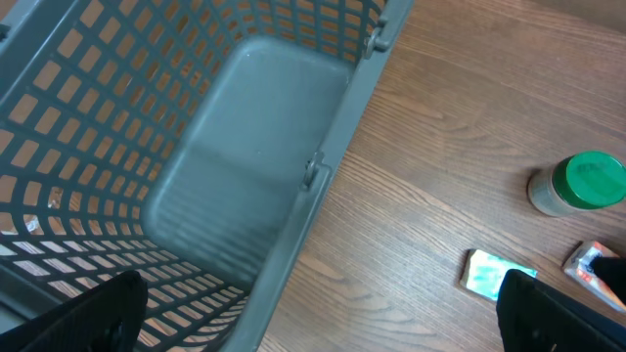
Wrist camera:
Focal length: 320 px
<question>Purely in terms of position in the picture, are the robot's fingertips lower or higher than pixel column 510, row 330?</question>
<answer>higher</answer>
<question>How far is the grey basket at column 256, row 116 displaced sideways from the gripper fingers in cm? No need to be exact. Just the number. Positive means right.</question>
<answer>-9</answer>
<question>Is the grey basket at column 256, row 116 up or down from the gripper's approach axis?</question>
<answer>down</answer>
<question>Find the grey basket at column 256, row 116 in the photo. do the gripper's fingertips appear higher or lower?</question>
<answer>lower</answer>
